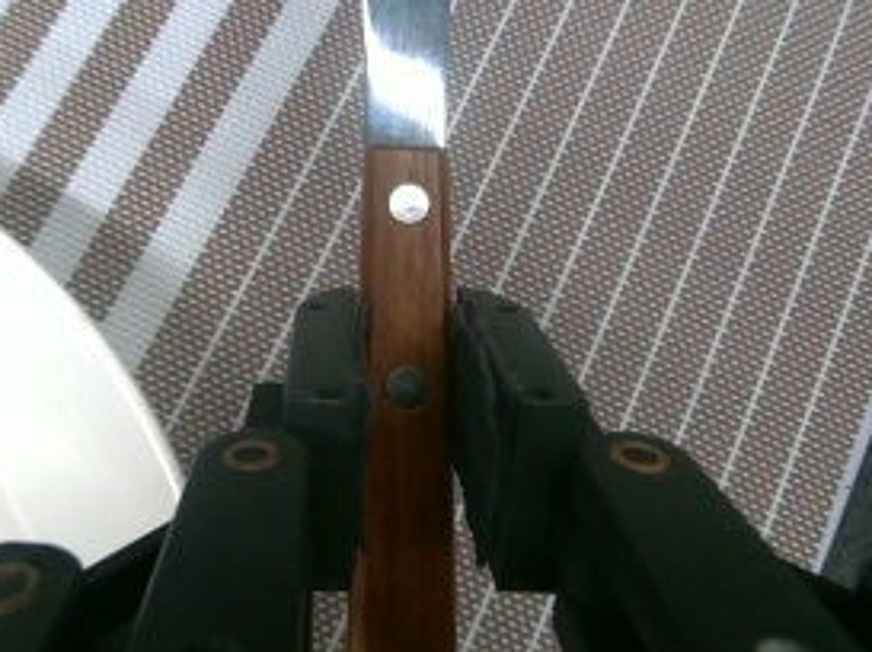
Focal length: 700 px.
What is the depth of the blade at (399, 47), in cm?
10.5
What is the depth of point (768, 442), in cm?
15.8
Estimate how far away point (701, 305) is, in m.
0.162
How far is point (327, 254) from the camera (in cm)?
15.7
